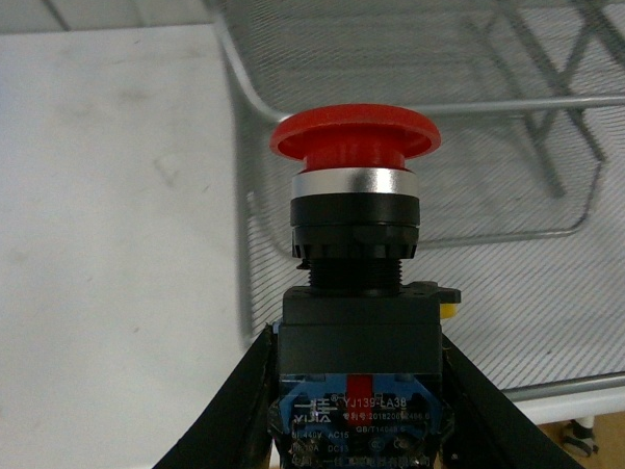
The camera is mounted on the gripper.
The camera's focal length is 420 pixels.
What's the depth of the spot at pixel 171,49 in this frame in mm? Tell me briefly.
Estimated at 462 mm.

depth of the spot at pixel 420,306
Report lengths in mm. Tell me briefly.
The depth is 78 mm.

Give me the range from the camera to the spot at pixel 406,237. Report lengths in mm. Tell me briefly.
About 82 mm from the camera.

